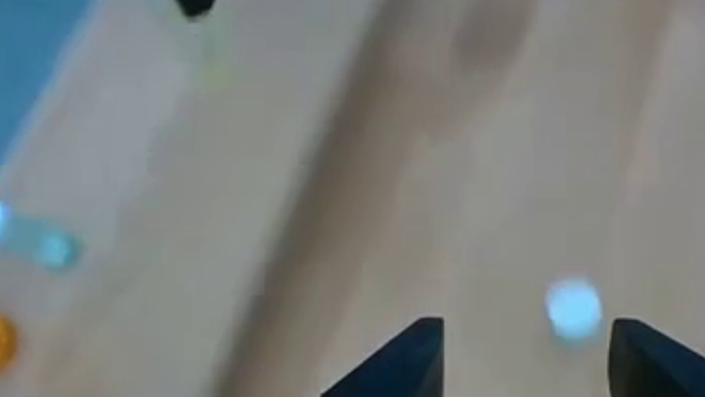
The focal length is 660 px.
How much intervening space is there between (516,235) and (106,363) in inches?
9.95

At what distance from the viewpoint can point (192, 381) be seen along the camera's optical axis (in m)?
0.38

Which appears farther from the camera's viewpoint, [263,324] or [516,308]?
[263,324]

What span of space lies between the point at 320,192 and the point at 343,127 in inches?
1.95

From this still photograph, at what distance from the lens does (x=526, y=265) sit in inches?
15.62

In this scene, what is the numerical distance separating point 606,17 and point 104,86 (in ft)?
1.12

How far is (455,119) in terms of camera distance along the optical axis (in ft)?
1.47

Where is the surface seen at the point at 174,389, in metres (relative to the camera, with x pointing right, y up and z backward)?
(-0.097, -0.107, -0.381)

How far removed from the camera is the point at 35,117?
48.1cm

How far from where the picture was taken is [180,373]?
38.4 centimetres

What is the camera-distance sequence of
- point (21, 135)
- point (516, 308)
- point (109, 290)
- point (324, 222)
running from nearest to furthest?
point (516, 308) < point (109, 290) < point (324, 222) < point (21, 135)

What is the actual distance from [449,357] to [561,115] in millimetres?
176

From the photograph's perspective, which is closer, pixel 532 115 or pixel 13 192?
pixel 532 115

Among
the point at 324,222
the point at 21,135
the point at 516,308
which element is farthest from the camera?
the point at 21,135

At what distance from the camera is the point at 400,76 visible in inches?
18.54

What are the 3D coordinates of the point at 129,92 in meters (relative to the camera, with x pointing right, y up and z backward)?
(-0.143, 0.068, -0.469)

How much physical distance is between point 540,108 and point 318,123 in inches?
5.77

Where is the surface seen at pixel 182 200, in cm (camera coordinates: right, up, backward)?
(-10.1, -0.2, -42.6)

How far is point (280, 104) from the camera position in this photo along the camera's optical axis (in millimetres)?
433

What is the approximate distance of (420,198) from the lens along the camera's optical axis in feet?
1.42

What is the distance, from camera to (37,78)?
5.729ft

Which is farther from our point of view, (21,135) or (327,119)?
(21,135)

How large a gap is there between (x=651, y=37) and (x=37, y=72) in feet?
5.38
